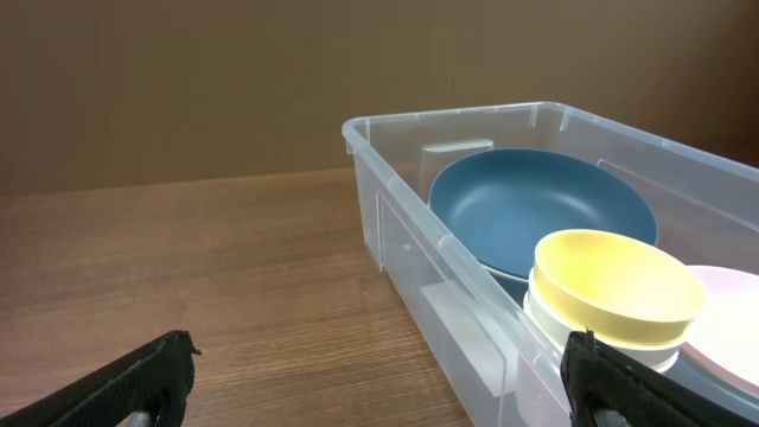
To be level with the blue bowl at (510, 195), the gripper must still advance 0.318 m.
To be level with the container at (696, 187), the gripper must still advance 0.226 m.
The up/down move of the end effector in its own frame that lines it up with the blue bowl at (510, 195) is 0.095 m down.
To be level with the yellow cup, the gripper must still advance 0.106 m.
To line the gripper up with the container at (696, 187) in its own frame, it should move 0.266 m right and 0.049 m down.
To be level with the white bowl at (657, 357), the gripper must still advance 0.058 m.
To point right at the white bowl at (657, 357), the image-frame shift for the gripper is down.
